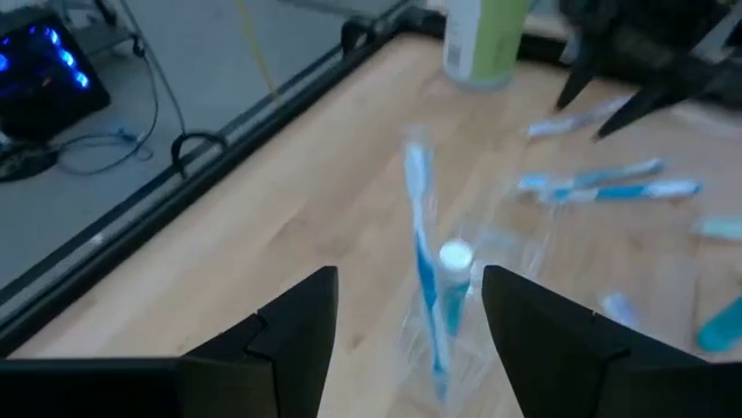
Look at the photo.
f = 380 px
**how far do the fingers have to go forward to get to the small teal bottle seen at <452, 279>
Use cm.**
13.2 centimetres

**Is the small teal bottle seen at <452, 279> to the gripper's left or to its right?**
Right

**Up or down in the image to point at the blue toothbrush seen at <427, 280>?**
Down

**For alignment with the blue toothbrush seen at <427, 280>, what lateral step should the arm take in cm?**
2.6 centimetres right

